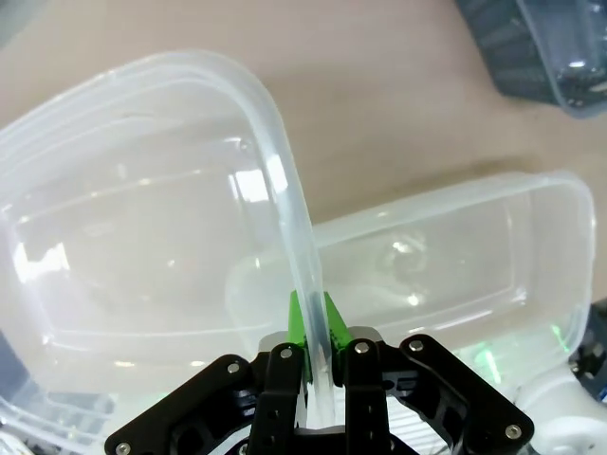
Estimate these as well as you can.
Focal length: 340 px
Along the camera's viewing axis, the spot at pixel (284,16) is 27.6 centimetres out.
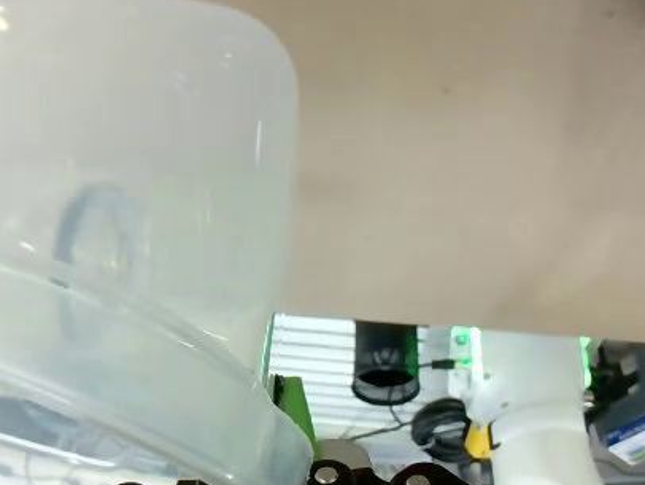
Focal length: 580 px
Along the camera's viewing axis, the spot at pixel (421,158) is 37.1 centimetres out.
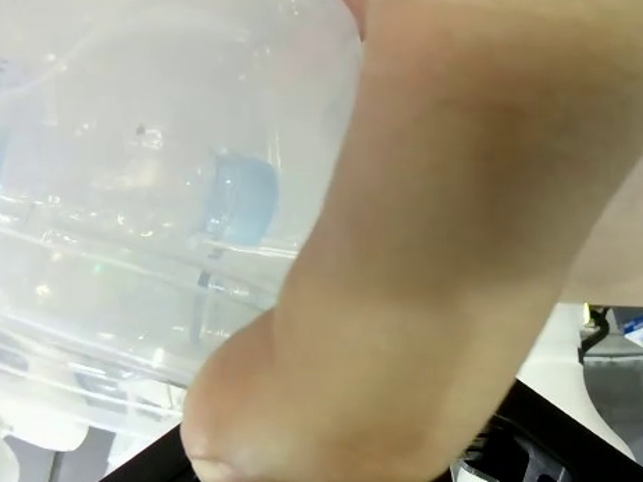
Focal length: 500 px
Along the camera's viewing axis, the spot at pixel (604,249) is 47.0 centimetres out.
